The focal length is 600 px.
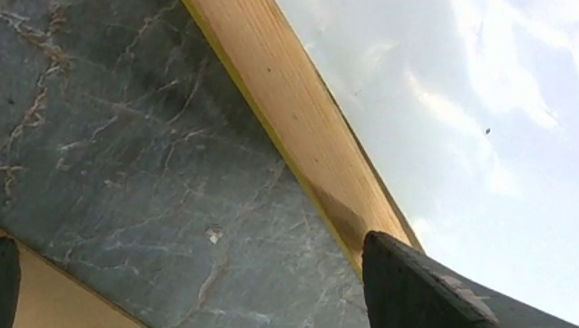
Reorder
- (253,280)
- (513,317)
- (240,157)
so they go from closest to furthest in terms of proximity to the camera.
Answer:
(513,317) < (240,157) < (253,280)

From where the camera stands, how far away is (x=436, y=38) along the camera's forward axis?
160mm

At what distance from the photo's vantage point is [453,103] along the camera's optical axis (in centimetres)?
17.1

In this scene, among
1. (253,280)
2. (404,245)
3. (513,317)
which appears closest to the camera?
(513,317)

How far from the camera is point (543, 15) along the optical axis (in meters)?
0.169

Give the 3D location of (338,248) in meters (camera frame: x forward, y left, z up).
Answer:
(0.182, -0.014, -0.025)

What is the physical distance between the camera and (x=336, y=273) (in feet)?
0.614

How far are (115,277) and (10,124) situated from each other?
53mm

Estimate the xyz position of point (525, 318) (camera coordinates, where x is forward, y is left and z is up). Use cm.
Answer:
(9.7, -3.5, -2.3)

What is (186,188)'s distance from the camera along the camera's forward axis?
15.5 cm

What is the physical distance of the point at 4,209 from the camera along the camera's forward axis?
139 millimetres

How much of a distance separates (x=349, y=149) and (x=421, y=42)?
3.4 centimetres

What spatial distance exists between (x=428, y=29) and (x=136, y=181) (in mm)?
83

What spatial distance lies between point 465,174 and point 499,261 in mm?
40

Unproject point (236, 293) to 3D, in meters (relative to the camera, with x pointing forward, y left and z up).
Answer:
(0.177, 0.016, -0.038)

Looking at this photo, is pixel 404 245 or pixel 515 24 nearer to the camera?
pixel 404 245

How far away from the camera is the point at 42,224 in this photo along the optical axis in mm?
145

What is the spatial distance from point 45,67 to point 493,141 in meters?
0.125

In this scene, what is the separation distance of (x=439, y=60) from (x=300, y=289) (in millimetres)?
77

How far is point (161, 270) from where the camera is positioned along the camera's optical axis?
0.164 meters

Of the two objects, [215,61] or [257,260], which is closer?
[215,61]

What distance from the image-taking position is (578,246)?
216mm
